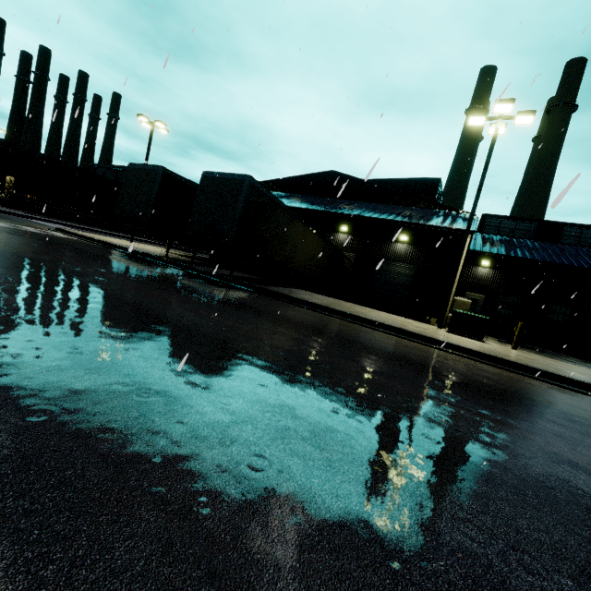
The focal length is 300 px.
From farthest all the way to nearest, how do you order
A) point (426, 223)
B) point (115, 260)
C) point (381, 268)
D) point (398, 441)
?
point (381, 268)
point (426, 223)
point (115, 260)
point (398, 441)

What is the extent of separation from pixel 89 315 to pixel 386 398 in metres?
4.71

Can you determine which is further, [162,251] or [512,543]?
[162,251]

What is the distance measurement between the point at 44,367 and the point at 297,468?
2561mm

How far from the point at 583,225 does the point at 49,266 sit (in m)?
36.3

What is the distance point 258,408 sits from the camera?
9.94 feet

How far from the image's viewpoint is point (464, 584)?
5.39 feet

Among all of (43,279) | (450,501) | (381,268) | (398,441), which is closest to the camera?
(450,501)

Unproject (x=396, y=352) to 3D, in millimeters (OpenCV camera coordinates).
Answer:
(2574, 1446, 7523)

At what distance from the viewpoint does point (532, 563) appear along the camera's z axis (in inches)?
74.9

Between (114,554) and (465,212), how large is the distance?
2535 centimetres

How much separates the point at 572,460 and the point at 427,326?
34.4 ft

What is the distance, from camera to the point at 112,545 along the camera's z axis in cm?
141

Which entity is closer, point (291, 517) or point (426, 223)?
point (291, 517)

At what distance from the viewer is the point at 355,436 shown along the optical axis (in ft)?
9.68

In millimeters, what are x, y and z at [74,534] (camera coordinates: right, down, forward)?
(-1064, 1149, 1422)

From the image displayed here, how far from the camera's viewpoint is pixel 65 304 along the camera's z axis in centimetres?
493

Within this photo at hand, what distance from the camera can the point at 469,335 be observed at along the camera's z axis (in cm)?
1272

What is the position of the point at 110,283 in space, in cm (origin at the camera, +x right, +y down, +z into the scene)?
(-474, -32, 757)

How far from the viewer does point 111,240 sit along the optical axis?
21500 mm

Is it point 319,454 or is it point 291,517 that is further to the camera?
point 319,454

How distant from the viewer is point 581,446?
4.13 m

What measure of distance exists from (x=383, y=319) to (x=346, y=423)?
930 cm
